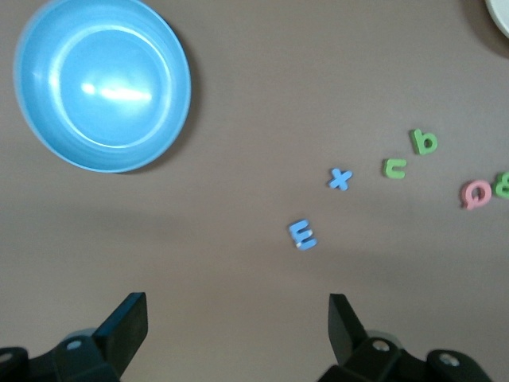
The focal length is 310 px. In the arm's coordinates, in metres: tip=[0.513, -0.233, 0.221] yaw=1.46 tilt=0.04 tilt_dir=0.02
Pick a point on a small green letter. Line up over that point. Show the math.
Small green letter: pixel (425, 142)
Going straight down, the gripper lands at: (248, 220)
Error right in the picture: about 0.222 m
Error up in the picture: about 0.095 m
Picture right, in the arm's axes = (cos(yaw), sin(yaw)) = (cos(1.46), sin(1.46)) = (0.111, 0.994)
Picture up, in the arm's axes = (-sin(yaw), cos(yaw)) = (-0.994, 0.111)
Move = error right * picture right + error up * picture up = 0.222 * (0.111, 0.994) + 0.095 * (-0.994, 0.111) = (-0.070, 0.231) m
Goal = tip + move = (0.513, -0.233) + (-0.070, 0.231) = (0.443, -0.002) m
Length of the move = sqrt((-0.070)^2 + 0.231^2) = 0.241 m
Lined up before moving (within 0.02 m)? 0.241 >= 0.02, so no
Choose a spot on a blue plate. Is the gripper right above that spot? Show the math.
Blue plate: pixel (103, 77)
Going straight down, the gripper lands at: (248, 220)
Error right in the picture: about -0.168 m
Error up in the picture: about 0.178 m
Picture right, in the arm's axes = (cos(yaw), sin(yaw)) = (cos(1.46), sin(1.46)) = (0.111, 0.994)
Picture up, in the arm's axes = (-sin(yaw), cos(yaw)) = (-0.994, 0.111)
Move = error right * picture right + error up * picture up = -0.168 * (0.111, 0.994) + 0.178 * (-0.994, 0.111) = (-0.196, -0.147) m
Goal = tip + move = (0.513, -0.233) + (-0.196, -0.147) = (0.317, -0.380) m
Length of the move = sqrt((-0.196)^2 + (-0.147)^2) = 0.245 m
Lined up (within 0.02 m)? 0.245 >= 0.02, so no
